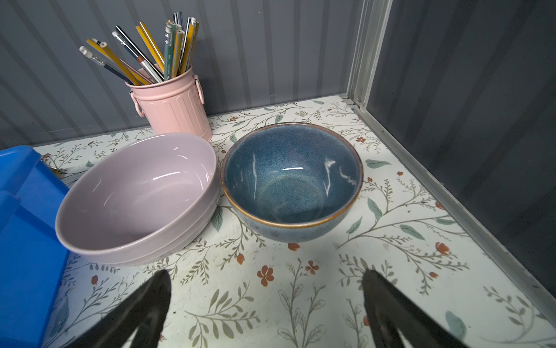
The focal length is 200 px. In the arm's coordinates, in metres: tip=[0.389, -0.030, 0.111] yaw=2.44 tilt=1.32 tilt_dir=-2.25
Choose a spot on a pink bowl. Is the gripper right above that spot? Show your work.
Pink bowl: pixel (135, 199)
Going straight down, the gripper lands at: (275, 332)
Offset right in the image ≈ -0.181 m
Offset up in the image ≈ 0.135 m
Image right, in the arm's axes = (cos(yaw), sin(yaw)) = (cos(2.44), sin(2.44)) = (-0.764, 0.645)
Image up, in the arm's axes = (-sin(yaw), cos(yaw)) = (-0.645, -0.764)
Move = offset right · image right + offset up · image up = -0.181 · (-0.764, 0.645) + 0.135 · (-0.645, -0.764) = (0.051, -0.220) m
Goal = tip + move = (0.389, -0.030) + (0.051, -0.220) = (0.440, -0.250) m
Distance to move = √(0.051² + (-0.220)²) = 0.226 m
Lined up (within 0.02 m)? 0.226 ≥ 0.02, so no
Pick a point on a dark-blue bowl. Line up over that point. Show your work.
Dark-blue bowl: pixel (292, 180)
Going straight down, the gripper lands at: (275, 332)
Offset right in the image ≈ 0.028 m
Offset up in the image ≈ 0.152 m
Image right, in the arm's axes = (cos(yaw), sin(yaw)) = (cos(2.44), sin(2.44)) = (-0.764, 0.645)
Image up, in the arm's axes = (-sin(yaw), cos(yaw)) = (-0.645, -0.764)
Move = offset right · image right + offset up · image up = 0.028 · (-0.764, 0.645) + 0.152 · (-0.645, -0.764) = (-0.119, -0.098) m
Goal = tip + move = (0.389, -0.030) + (-0.119, -0.098) = (0.270, -0.128) m
Distance to move = √((-0.119)² + (-0.098)²) = 0.154 m
Lined up before the move (within 0.02 m)? 0.154 ≥ 0.02, so no
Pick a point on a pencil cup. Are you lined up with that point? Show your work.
Pencil cup: pixel (174, 111)
Going straight down, the gripper lands at: (275, 332)
Offset right in the image ≈ -0.138 m
Offset up in the image ≈ 0.237 m
Image right, in the arm's axes = (cos(yaw), sin(yaw)) = (cos(2.44), sin(2.44)) = (-0.764, 0.645)
Image up, in the arm's axes = (-sin(yaw), cos(yaw)) = (-0.645, -0.764)
Move = offset right · image right + offset up · image up = -0.138 · (-0.764, 0.645) + 0.237 · (-0.645, -0.764) = (-0.047, -0.270) m
Goal = tip + move = (0.389, -0.030) + (-0.047, -0.270) = (0.342, -0.300) m
Distance to move = √((-0.047)² + (-0.270)²) = 0.274 m
Lined up (within 0.02 m)? 0.274 ≥ 0.02, so no
